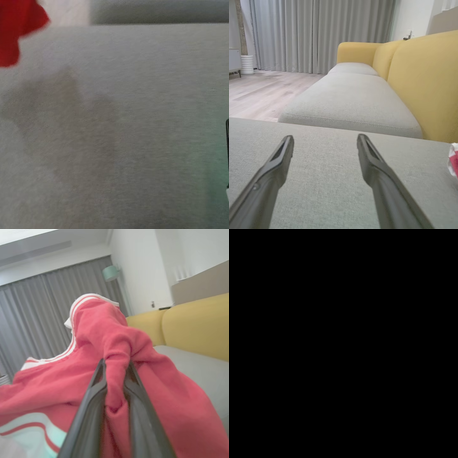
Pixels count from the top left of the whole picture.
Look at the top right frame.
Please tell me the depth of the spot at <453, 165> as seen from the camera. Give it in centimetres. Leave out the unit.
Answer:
25.0
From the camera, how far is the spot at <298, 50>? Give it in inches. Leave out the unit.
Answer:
137.2
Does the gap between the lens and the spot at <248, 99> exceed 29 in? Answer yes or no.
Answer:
Yes.
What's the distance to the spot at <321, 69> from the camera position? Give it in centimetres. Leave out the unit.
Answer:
360.7
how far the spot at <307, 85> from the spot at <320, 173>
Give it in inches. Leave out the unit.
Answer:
93.1
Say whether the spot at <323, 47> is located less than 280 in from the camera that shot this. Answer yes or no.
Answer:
Yes.
